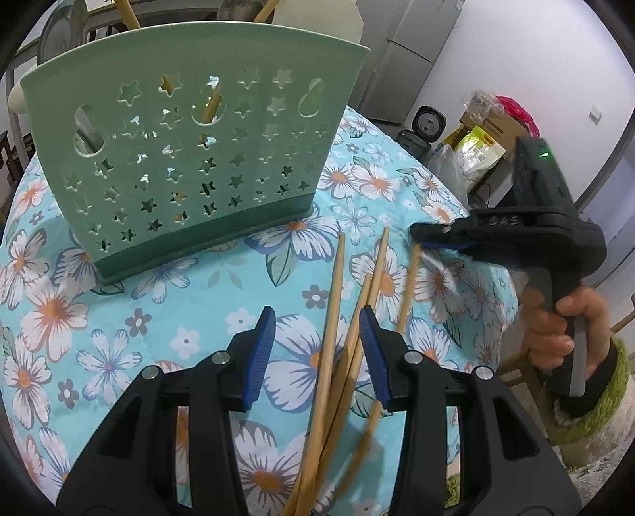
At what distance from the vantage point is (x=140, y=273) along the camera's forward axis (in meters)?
0.127

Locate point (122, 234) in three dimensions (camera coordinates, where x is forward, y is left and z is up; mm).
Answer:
(106, 114, 10)

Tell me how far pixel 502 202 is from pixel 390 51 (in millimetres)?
1361

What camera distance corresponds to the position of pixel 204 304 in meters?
0.132

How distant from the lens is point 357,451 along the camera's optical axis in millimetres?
102

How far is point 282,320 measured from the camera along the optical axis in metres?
0.142

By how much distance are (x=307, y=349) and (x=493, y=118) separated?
1.810 m

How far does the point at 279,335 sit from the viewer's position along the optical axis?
0.136 m

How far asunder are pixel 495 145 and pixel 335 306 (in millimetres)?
1670

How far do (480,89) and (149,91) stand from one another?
2268mm

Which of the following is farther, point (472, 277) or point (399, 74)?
point (399, 74)

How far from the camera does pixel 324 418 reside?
0.351 feet

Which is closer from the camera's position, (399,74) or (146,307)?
(146,307)

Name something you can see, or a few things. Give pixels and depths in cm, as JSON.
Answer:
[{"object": "green holder", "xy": [191, 159], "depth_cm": 10.5}, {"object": "counter", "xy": [119, 318], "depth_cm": 10.5}]

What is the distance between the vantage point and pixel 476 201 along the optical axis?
159.0 cm

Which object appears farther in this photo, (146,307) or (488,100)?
(488,100)

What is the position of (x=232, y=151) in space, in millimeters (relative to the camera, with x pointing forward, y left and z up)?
(118, 47, 55)

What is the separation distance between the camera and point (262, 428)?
100 mm
